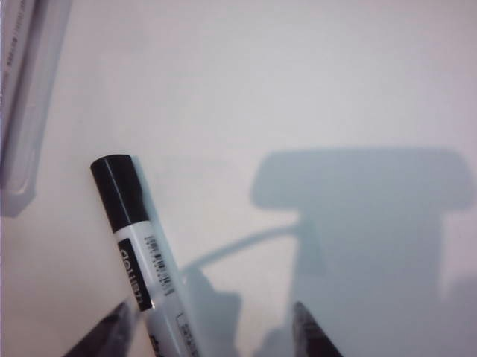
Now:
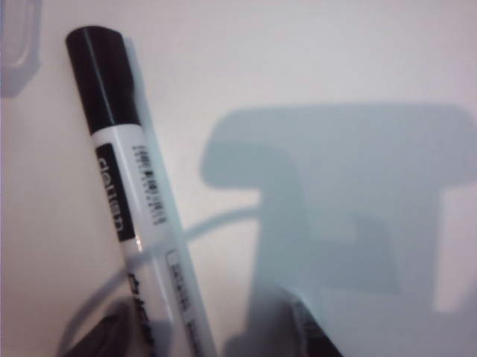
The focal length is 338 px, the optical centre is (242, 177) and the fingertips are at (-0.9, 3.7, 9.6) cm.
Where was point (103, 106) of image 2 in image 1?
[122, 211]
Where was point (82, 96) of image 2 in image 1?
[105, 206]
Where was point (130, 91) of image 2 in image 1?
[139, 196]
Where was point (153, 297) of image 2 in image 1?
[169, 351]
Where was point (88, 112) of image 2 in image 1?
[110, 217]
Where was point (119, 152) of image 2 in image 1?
[135, 243]
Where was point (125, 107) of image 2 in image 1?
[137, 209]
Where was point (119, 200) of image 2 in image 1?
[138, 279]
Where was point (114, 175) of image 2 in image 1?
[132, 261]
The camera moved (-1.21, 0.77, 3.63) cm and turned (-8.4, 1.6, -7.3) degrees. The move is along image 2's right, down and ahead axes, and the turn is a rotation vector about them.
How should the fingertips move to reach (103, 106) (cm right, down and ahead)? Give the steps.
Same point in image 1: (122, 211)
Lens distortion: small
With the camera's turn undone = (122, 211) rotated by (8.4, -1.6, 7.3) degrees = (111, 145)
Disparity in y = 145 − 106 = 39 px
Pixels from centre = 145 − 177 = -32 px
Depth = (focal length × move down − pixels from centre × move ahead) / disparity = (338 × 0.77 − (-32) × 3.63) / 39 = (260.26 − (-116.16)) / 39 = 376.42 / 39 = 9.7 cm
Right of the camera = (x − centre x) × depth / focal length = (103 − 242) × 9.7 / 338 = -4.0 cm
Down from the camera = (y − centre y) × depth / focal length = (106 − 177) × 9.7 / 338 = -2.0 cm
From the fingertips = (right, down, depth) − fingertips = (-4.0, -2.0, 9.7) − (-0.9, 3.7, 9.6) = (-3.1, -5.7, 0.1) cm
Would closing now pinch that exact spot? no
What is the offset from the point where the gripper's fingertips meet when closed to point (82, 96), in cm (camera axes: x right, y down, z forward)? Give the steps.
Same point in image 1: (105, 206)
Lens distortion: small
With the camera's turn undone = (105, 206) rotated by (8.4, -1.6, 7.3) degrees = (94, 138)
Disparity in y = 138 − 96 = 42 px
Pixels from centre = 138 − 177 = -39 px
Depth = (focal length × move down − pixels from centre × move ahead) / disparity = (338 × 0.77 − (-39) × 3.63) / 42 = (260.26 − (-141.57)) / 42 = 401.83 / 42 = 9.6 cm
Right of the camera = (x − centre x) × depth / focal length = (82 − 242) × 9.6 / 338 = -4.5 cm
Down from the camera = (y − centre y) × depth / focal length = (96 − 177) × 9.6 / 338 = -2.3 cm
From the fingertips = (right, down, depth) − fingertips = (-4.5, -2.3, 9.6) − (-0.9, 3.7, 9.6) = (-3.6, -6.0, 0.0) cm
Would closing now pinch that exact spot? no
